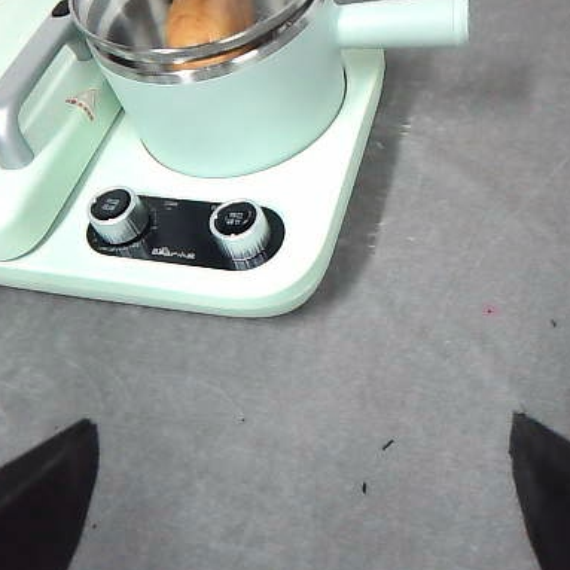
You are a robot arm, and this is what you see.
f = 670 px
- forward fingertip travel left to the orange-brown potato at pixel (x=210, y=12): 339 mm
- the orange-brown potato at pixel (x=210, y=12) offset above or below gripper aim (wrist camera): 75 mm up
- left or right from the fingertips to the orange-brown potato at pixel (x=210, y=12): Left
